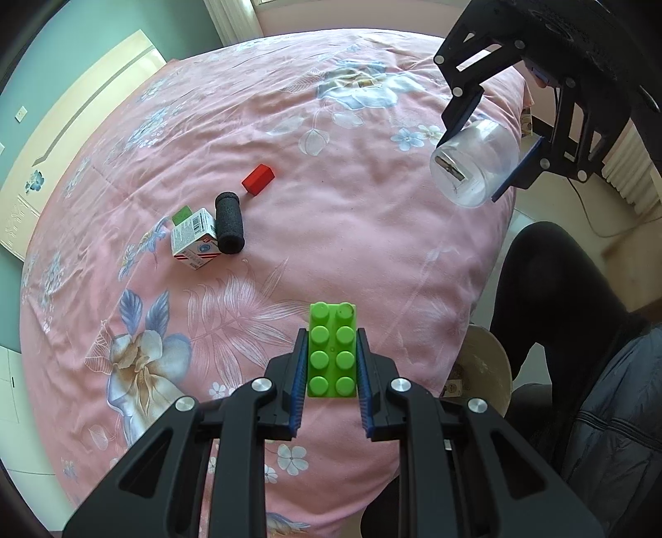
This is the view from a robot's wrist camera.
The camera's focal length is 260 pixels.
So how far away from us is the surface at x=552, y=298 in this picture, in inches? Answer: 11.7
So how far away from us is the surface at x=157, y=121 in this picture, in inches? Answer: 21.5
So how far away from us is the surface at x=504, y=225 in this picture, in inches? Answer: 11.2
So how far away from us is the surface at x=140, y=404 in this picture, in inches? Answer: 9.0
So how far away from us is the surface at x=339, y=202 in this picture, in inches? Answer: 11.0
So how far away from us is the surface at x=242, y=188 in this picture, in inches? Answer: 12.7
